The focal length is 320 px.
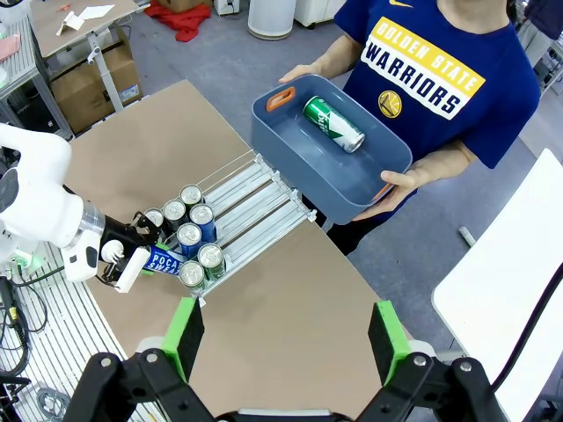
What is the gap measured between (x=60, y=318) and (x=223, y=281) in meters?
0.52

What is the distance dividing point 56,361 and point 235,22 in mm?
3046

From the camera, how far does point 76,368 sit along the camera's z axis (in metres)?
0.71

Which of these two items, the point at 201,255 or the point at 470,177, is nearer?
the point at 201,255

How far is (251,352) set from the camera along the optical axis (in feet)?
2.31

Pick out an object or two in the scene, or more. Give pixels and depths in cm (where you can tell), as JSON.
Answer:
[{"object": "dispenser", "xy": [255, 195], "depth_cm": 86.6}, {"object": "lone green can", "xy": [334, 124], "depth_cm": 66.4}, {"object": "blue-grey tub", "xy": [299, 163]}]

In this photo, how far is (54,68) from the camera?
2208 millimetres

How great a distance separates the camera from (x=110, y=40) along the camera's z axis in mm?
2236

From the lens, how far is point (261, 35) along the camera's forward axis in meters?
2.52

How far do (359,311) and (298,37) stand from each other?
8.483 ft

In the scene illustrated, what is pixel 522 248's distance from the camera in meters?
0.64

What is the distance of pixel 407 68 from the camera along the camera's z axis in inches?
23.24

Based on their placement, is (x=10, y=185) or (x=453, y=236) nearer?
(x=10, y=185)

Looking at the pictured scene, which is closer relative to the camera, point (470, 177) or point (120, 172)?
point (120, 172)

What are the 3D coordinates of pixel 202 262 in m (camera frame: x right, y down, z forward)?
(-0.148, 0.090, 0.668)

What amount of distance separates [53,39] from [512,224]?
2.42m

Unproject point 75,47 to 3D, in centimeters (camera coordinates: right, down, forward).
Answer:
(-174.7, -153.4, 216.6)

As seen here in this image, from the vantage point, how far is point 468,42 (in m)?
0.47
